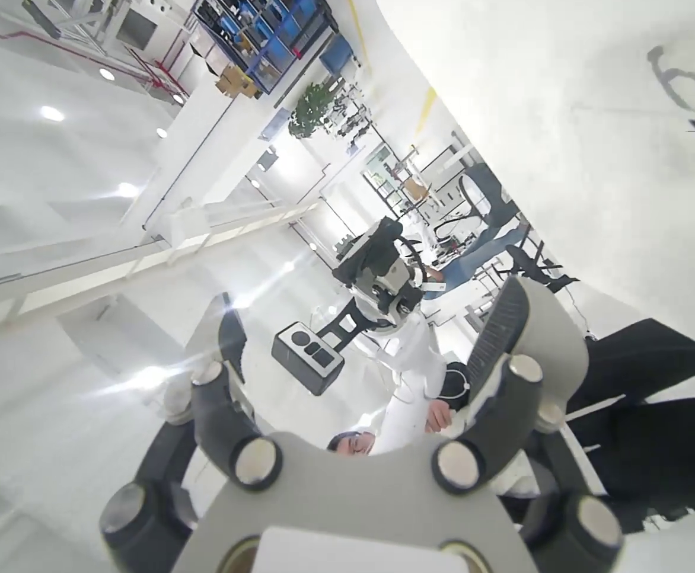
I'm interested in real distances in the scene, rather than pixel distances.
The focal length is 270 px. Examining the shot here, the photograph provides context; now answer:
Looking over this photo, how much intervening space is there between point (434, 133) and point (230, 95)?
3.590 m

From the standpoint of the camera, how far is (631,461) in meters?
0.560

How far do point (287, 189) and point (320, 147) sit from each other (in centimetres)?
159.8

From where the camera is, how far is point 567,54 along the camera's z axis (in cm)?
16.4

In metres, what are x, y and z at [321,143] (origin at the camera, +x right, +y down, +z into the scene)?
(-0.677, -3.840, 6.881)

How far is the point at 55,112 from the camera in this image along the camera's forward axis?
457.8 centimetres

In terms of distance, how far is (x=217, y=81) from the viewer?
438.2 centimetres

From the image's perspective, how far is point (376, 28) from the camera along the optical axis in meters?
2.773

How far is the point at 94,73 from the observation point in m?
5.121

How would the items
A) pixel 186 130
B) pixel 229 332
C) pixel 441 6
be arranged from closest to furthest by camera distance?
pixel 229 332 < pixel 441 6 < pixel 186 130

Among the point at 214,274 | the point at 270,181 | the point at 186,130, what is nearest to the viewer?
the point at 186,130

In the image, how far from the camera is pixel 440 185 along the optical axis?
3.372 m

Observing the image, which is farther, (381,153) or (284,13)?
(381,153)

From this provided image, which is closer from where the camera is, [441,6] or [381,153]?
[441,6]

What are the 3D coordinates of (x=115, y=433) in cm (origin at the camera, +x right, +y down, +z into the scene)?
(-384.0, 242.8, 470.3)

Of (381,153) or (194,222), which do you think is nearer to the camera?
(194,222)

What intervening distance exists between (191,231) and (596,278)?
6.077 metres

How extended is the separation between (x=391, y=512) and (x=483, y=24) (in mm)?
340

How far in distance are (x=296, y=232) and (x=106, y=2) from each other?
5492 millimetres

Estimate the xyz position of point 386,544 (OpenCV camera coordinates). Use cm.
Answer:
(0.7, 4.7, 5.0)

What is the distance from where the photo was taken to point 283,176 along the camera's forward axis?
7578 millimetres

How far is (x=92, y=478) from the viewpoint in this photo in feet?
14.280

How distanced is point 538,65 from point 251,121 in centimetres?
589.5
